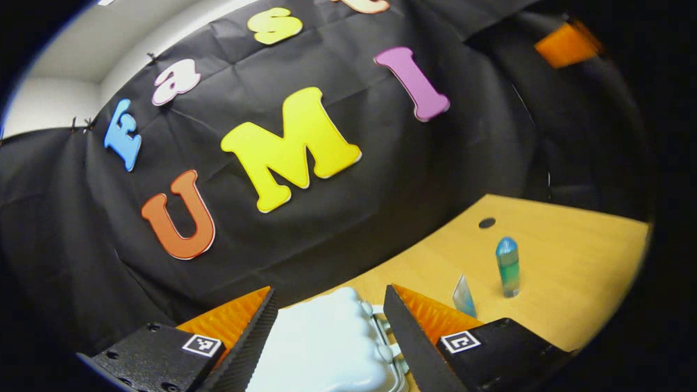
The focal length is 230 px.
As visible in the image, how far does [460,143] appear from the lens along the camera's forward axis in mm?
649

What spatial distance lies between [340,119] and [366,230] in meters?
0.373

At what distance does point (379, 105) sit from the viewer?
616mm

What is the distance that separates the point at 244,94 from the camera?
57.4 cm

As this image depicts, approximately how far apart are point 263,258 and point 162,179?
491 mm

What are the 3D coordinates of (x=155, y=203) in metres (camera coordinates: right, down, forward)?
(-0.697, 0.031, 0.580)

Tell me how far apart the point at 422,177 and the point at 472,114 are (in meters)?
0.328

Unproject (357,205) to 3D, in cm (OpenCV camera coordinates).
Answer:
(2.7, 3.1, 62.8)

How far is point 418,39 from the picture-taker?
0.595 meters

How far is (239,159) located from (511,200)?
0.885 m

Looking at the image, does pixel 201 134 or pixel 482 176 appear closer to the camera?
pixel 201 134

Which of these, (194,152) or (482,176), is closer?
(194,152)

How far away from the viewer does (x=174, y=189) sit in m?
0.589

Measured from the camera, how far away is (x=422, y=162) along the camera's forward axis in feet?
2.099

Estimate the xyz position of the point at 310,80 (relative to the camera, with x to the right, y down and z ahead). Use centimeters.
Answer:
(-11.0, -40.2, 59.1)

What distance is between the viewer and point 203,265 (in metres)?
0.601

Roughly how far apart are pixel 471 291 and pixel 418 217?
1.039 ft

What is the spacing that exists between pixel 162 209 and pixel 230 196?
0.306 metres

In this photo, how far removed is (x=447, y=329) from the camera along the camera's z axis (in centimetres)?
8.0

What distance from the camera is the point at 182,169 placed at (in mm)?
589
